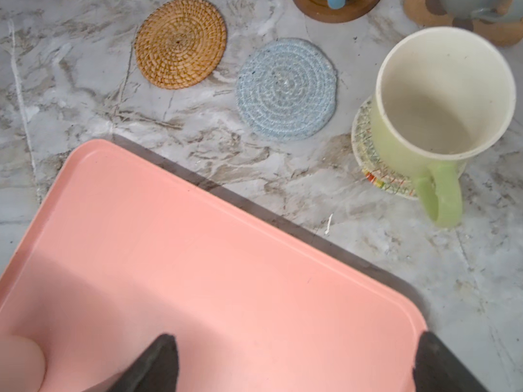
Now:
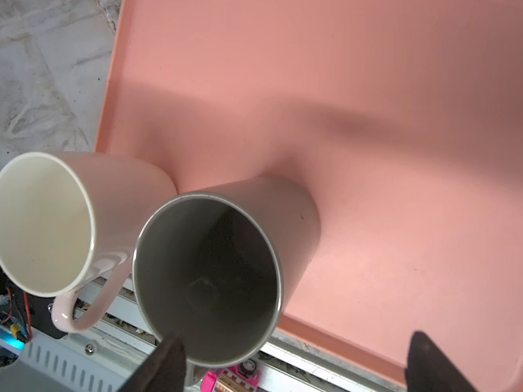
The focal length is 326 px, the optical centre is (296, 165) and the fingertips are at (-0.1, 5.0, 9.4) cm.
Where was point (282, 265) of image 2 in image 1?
out of view
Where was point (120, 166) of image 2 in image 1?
out of view
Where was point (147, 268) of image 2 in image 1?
out of view
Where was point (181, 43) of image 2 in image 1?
[90, 232]
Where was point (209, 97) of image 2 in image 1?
[100, 284]
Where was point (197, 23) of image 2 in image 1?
[108, 219]
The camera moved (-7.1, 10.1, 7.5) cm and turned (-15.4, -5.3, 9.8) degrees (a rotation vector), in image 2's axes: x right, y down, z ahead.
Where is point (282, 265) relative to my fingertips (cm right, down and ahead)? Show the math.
In image 1: out of view, so can't triangulate
Depth ≈ 14.8 cm
Right of the camera ≈ -0.6 cm
Down from the camera ≈ 4.3 cm
From the fingertips = (right, down, depth) - fingertips = (-0.6, 4.3, 14.8) - (-0.1, 5.0, 9.4) = (-0.5, -0.7, 5.4) cm
Would the fingertips close on that exact spot? no
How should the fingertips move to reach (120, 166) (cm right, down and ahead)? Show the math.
In image 1: out of view, so can't triangulate
Depth ≈ 22.7 cm
Right of the camera = (x - centre x) · depth / focal length = (120 - 296) · 22.7 / 326 = -12.3 cm
Down from the camera = (y - centre y) · depth / focal length = (166 - 165) · 22.7 / 326 = 0.1 cm
From the fingertips = (right, down, depth) - fingertips = (-12.3, 0.1, 22.7) - (-0.1, 5.0, 9.4) = (-12.2, -4.9, 13.3) cm
Would the fingertips close on that exact spot? no
